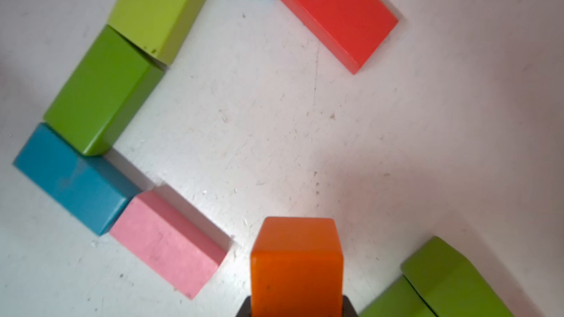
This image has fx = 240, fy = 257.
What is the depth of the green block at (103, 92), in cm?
12.4
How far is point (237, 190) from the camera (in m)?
0.144
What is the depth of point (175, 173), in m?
0.143
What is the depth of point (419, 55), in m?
0.134
